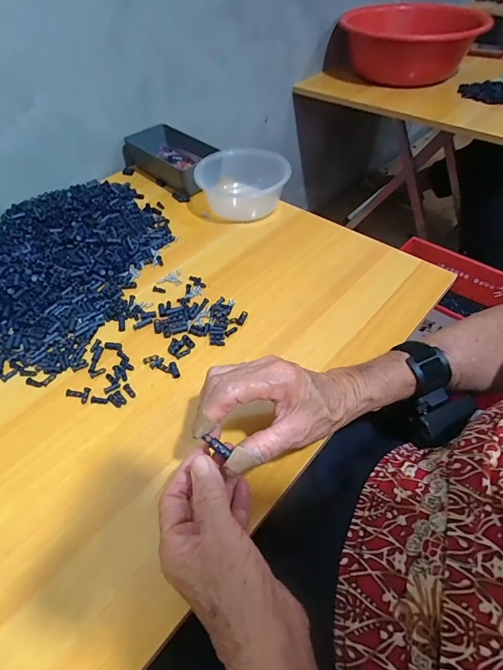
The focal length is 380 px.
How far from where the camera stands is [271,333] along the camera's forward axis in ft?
1.442

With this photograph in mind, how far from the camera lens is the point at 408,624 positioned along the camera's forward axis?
0.753 ft

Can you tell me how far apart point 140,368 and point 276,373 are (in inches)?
7.50

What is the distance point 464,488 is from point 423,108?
864 millimetres

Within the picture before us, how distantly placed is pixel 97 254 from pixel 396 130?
1103 mm

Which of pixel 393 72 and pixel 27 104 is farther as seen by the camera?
pixel 393 72

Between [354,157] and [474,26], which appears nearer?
[474,26]

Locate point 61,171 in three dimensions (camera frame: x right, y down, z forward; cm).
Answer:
(-31.5, -27.1, 62.3)

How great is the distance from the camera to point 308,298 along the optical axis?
47.2 centimetres

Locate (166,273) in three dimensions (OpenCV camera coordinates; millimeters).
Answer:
(-116, -84, 511)

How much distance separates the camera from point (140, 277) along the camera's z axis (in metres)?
0.505

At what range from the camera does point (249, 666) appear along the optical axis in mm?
191

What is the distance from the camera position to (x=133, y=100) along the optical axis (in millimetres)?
669

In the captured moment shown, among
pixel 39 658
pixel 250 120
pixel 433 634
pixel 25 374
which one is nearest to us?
pixel 433 634

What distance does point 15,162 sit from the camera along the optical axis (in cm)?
57.0

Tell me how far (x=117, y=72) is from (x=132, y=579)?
2.377 ft

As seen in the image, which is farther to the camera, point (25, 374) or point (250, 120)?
point (250, 120)

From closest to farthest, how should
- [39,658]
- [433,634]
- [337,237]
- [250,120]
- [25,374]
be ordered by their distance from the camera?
[433,634] < [39,658] < [25,374] < [337,237] < [250,120]

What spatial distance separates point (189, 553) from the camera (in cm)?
23.4

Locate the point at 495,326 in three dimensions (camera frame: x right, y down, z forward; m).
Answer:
(0.228, -0.008, 0.351)

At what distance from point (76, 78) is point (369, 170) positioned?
3.579 feet

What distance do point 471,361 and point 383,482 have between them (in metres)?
0.140

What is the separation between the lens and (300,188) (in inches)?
48.51
